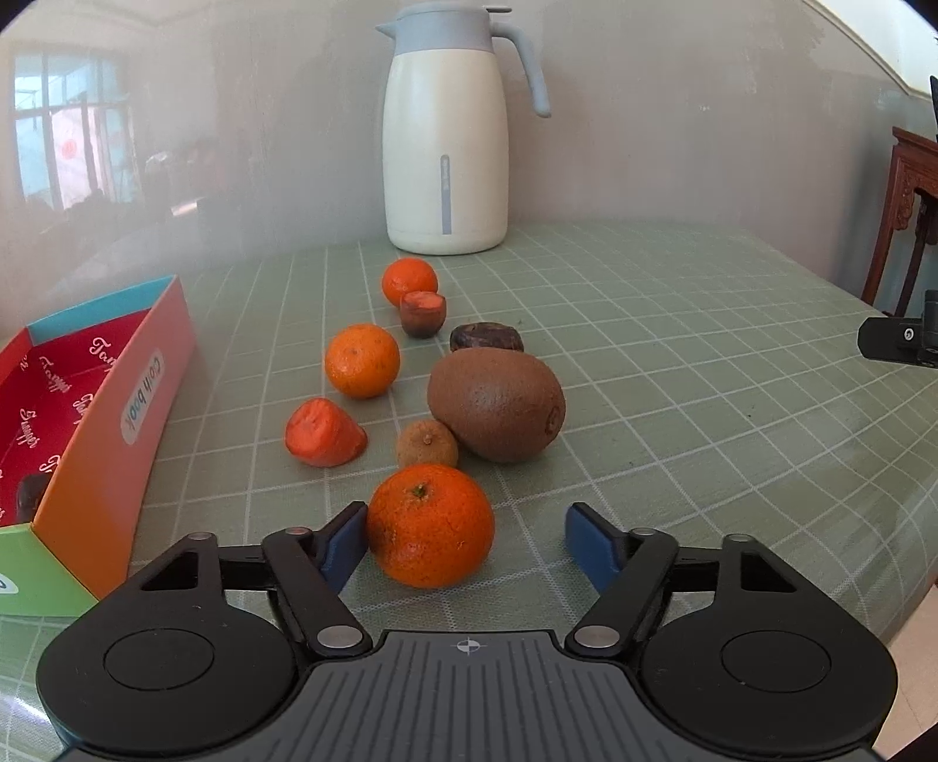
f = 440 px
the tangerine at pixel (431,525), width
Give it in metres. Just the number. -> 0.040
Kindly provide the distance between the cream jug at pixel (446,135) and the green checked tablecloth at pixel (675,352). Give it in metres. Just the number. -> 0.271
Is the cream jug at pixel (446,135) or is the tangerine at pixel (431,525) the farther one from the camera? -> cream jug
depth from camera for the green checked tablecloth at pixel (675,352)
Give it in metres. Just the number. -> 0.264
